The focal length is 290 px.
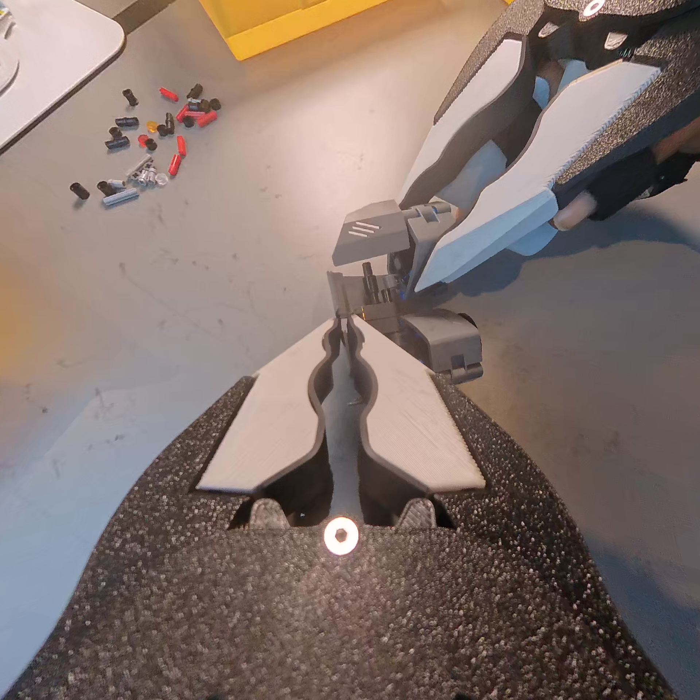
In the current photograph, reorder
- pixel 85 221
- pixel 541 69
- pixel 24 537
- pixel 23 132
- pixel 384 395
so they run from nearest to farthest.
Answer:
1. pixel 384 395
2. pixel 541 69
3. pixel 24 537
4. pixel 85 221
5. pixel 23 132

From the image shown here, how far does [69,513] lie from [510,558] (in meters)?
0.22

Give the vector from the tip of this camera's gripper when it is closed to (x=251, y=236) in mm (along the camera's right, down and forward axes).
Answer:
(-67, -63, 49)

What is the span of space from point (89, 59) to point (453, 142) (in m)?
0.32

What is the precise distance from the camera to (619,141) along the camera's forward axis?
9.4 cm

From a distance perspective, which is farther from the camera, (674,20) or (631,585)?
(631,585)

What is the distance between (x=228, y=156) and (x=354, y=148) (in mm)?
94

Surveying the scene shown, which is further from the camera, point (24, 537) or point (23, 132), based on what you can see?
point (23, 132)

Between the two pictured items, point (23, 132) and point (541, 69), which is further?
point (23, 132)

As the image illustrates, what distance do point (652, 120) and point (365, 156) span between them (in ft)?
0.55

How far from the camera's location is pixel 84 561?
152mm

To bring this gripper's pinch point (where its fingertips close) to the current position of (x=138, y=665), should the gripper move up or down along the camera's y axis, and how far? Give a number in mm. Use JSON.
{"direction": "down", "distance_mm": 56}

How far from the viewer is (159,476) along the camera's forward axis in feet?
0.21

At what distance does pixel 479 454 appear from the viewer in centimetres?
7.1

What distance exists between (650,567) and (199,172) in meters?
0.36

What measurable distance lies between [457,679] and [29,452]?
0.24 meters

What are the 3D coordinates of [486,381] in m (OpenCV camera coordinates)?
(0.079, 0.018, 0.170)

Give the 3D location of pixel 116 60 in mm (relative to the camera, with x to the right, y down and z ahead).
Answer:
(-198, -246, 250)

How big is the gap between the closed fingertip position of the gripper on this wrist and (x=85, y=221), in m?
0.21

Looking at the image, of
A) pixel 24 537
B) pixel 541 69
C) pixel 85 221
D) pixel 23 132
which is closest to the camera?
pixel 541 69

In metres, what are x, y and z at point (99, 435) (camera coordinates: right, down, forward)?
(-0.144, 0.049, 0.169)

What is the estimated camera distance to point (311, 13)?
233 millimetres

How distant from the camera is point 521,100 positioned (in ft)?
0.43

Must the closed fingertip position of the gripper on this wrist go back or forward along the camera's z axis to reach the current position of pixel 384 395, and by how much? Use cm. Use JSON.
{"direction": "back", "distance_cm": 6.4}

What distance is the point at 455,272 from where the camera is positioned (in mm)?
136

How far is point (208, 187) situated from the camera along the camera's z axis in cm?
21.3

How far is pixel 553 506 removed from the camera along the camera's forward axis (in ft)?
0.20
